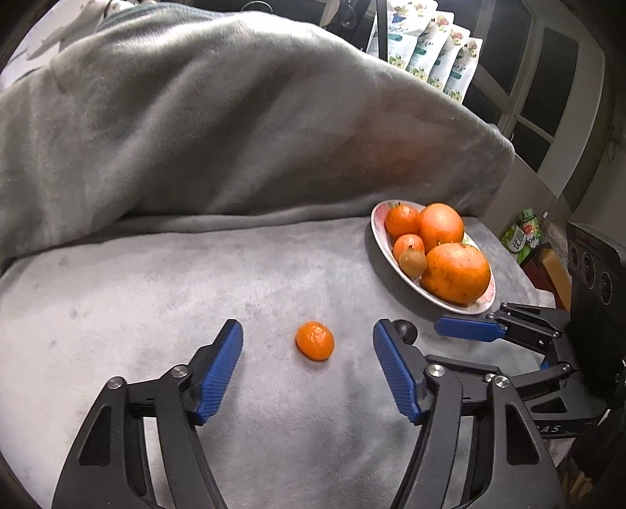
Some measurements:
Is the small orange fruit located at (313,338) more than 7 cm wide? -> no
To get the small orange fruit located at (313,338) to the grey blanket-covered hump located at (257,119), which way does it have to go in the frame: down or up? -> up
